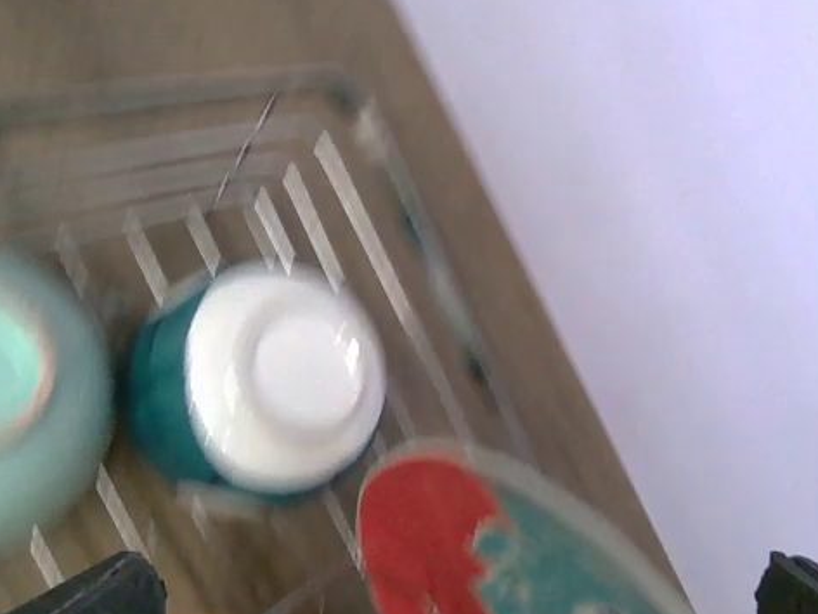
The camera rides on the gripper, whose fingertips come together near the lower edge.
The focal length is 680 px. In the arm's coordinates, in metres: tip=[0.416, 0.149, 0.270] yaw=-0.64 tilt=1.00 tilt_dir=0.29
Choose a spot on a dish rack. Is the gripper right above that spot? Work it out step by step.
Dish rack: pixel (139, 186)
Spot straight below the gripper: (37, 569)
Offset right in the image ~ 0.015 m
Offset up in the image ~ 0.183 m
Image right, in the arm's axes = (cos(yaw), sin(yaw)) = (cos(-0.64), sin(-0.64)) = (0.802, -0.597)
Image up, in the arm's axes = (-sin(yaw), cos(yaw)) = (0.597, 0.802)
Move = offset right * image right + offset up * image up = 0.015 * (0.802, -0.597) + 0.183 * (0.597, 0.802) = (0.121, 0.138) m
New position = tip + move = (0.416, 0.149) + (0.121, 0.138) = (0.537, 0.287) m
Length of the move = sqrt(0.121**2 + 0.138**2) = 0.184 m
Lined up (within 0.02 m)? 0.184 >= 0.02, so no
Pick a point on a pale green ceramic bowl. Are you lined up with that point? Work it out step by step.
Pale green ceramic bowl: pixel (6, 373)
Spot straight below the gripper: (37, 569)
Offset right in the image ~ -0.036 m
Offset up in the image ~ 0.059 m
Image right, in the arm's axes = (cos(yaw), sin(yaw)) = (cos(-0.64), sin(-0.64)) = (0.802, -0.597)
Image up, in the arm's axes = (-sin(yaw), cos(yaw)) = (0.597, 0.802)
Move = offset right * image right + offset up * image up = -0.036 * (0.802, -0.597) + 0.059 * (0.597, 0.802) = (0.006, 0.069) m
New position = tip + move = (0.416, 0.149) + (0.006, 0.069) = (0.422, 0.218) m
Length of the move = sqrt(0.006**2 + 0.069**2) = 0.069 m
Lined up (within 0.02 m)? 0.069 >= 0.02, so no
